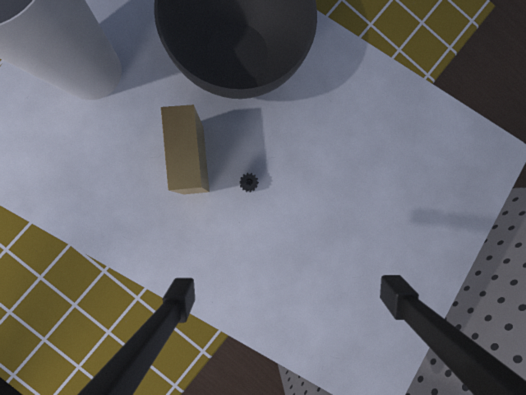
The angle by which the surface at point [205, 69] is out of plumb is 46 deg.
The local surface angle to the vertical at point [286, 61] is 36 deg.
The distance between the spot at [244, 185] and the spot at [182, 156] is 8 cm.
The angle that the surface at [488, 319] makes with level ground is 90 deg.
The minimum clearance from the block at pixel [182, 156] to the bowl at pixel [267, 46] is 2 cm.
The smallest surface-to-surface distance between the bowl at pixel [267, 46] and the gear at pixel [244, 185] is 8 cm.
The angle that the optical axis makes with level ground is 85 deg.
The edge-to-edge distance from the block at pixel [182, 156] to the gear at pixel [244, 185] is 4 cm.
